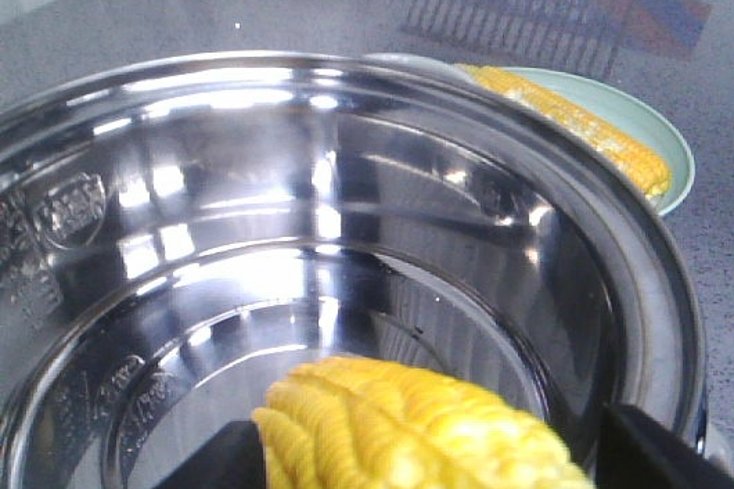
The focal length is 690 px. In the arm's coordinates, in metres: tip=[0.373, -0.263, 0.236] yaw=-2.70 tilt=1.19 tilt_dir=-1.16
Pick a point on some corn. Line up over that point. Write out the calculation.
Corn: pixel (644, 168)
Spot straight below the gripper: (428, 455)
Gap right in the image ≈ 0.143 m
Gap up in the image ≈ 0.277 m
Image right, in the arm's axes = (cos(yaw), sin(yaw)) = (cos(-2.70), sin(-2.70)) = (-0.904, -0.427)
Image up, in the arm's axes = (-sin(yaw), cos(yaw)) = (0.427, -0.904)
Move = gap right · image right + gap up · image up = 0.143 · (-0.904, -0.427) + 0.277 · (0.427, -0.904) = (-0.011, -0.311) m
Goal = tip + move = (0.373, -0.263) + (-0.011, -0.311) = (0.362, -0.574) m
Distance to move = √((-0.011)² + (-0.311)²) = 0.311 m
Lined up to begin with (within 0.02 m)? 0.311 ≥ 0.02, so no
